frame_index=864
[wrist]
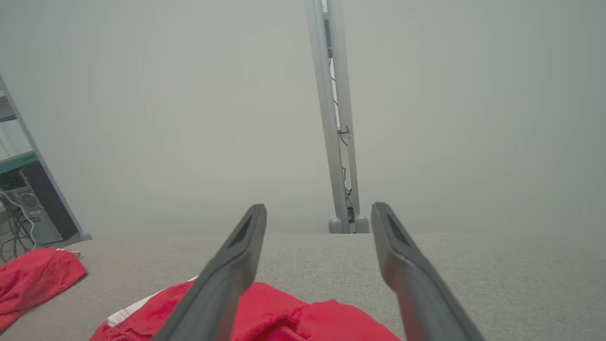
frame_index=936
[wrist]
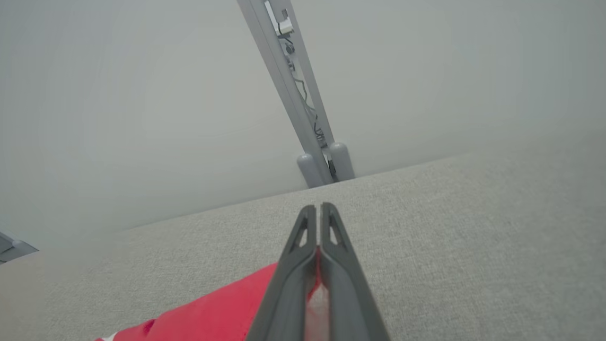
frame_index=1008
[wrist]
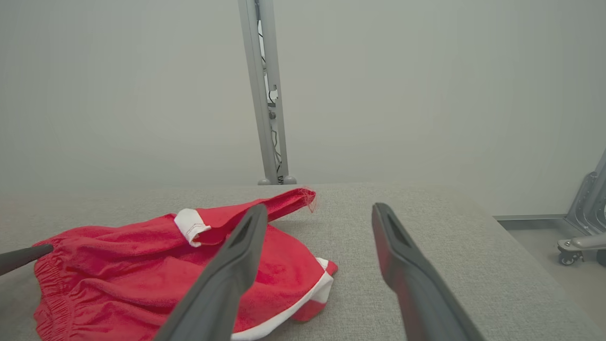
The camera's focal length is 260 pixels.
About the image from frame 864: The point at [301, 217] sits 75.1 cm from the camera.
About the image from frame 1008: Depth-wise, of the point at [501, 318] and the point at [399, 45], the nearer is the point at [501, 318].
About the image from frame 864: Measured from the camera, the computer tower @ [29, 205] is 135.5 cm away.
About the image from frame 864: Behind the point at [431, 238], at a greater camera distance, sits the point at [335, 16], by 18.2 cm.
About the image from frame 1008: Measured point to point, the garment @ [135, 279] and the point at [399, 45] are 67.0 cm apart.
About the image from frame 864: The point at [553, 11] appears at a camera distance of 47.2 cm.
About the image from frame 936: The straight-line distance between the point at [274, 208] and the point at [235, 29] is 30.1 cm.
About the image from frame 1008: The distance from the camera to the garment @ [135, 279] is 24.7 cm.
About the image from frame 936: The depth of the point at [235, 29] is 42.1 cm.
